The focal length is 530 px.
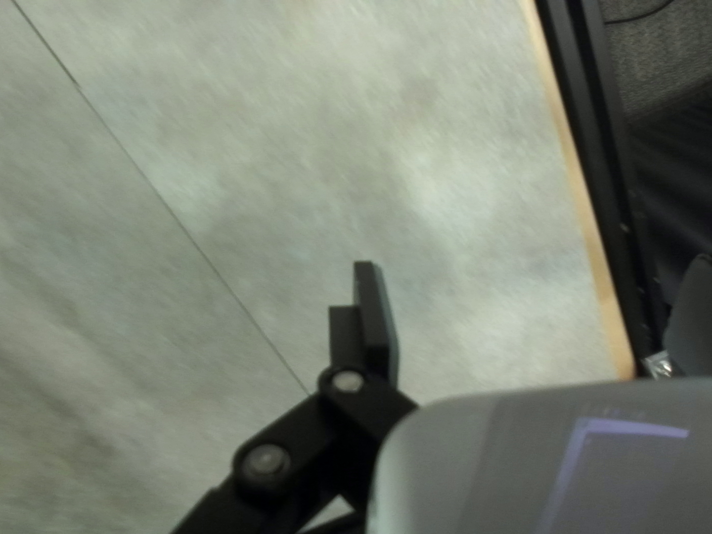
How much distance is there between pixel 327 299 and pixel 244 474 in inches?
6.94

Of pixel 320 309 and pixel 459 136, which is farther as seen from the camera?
pixel 320 309

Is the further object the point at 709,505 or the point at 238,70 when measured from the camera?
the point at 238,70

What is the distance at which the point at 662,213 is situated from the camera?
0.848m

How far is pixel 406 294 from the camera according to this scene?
27.0 centimetres

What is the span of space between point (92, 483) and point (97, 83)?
0.236 m

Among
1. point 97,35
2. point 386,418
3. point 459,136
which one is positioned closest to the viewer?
point 386,418

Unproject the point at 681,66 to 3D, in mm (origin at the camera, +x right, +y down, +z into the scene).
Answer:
(646, -398, 1087)

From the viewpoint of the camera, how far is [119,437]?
0.298m

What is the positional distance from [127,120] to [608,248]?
23.5cm

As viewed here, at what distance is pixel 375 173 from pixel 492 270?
0.264 feet

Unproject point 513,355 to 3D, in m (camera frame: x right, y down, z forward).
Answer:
(0.087, 0.049, 0.299)

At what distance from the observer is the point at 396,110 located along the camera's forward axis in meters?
0.224

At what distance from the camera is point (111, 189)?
0.741 feet

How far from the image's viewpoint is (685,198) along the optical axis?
0.848 metres

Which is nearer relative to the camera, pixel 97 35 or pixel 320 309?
pixel 97 35

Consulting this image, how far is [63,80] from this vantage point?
0.203m

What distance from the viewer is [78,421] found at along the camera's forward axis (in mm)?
288

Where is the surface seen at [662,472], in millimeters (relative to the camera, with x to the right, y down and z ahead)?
(39, 26, 70)

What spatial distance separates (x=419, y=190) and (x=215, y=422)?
17.3cm

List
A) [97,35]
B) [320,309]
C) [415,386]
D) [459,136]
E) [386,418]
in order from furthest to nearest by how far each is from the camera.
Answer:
[415,386] → [320,309] → [459,136] → [97,35] → [386,418]

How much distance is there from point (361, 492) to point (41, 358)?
0.225 metres

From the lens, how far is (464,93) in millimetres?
223
